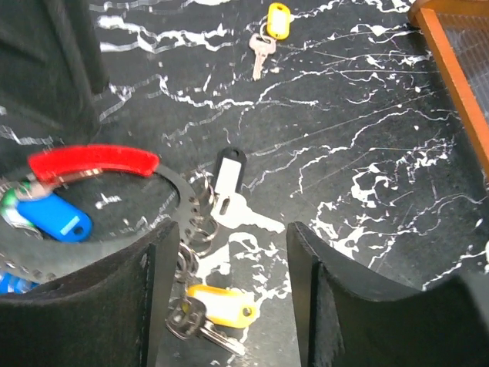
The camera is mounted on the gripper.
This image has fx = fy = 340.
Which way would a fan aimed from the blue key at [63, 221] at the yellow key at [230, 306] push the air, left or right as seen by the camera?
right
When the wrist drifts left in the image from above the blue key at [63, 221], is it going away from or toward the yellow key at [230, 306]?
away from
